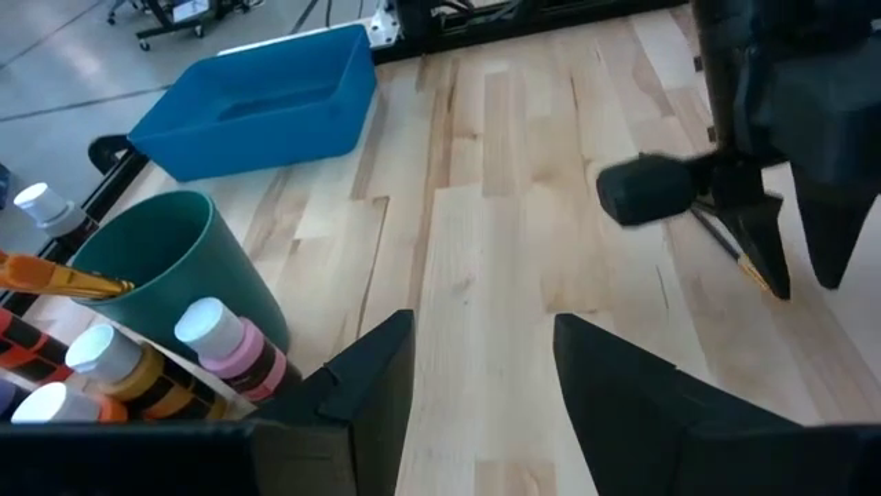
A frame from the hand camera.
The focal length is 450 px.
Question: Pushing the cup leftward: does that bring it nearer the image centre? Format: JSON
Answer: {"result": "no"}

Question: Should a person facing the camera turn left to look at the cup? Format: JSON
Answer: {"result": "no"}

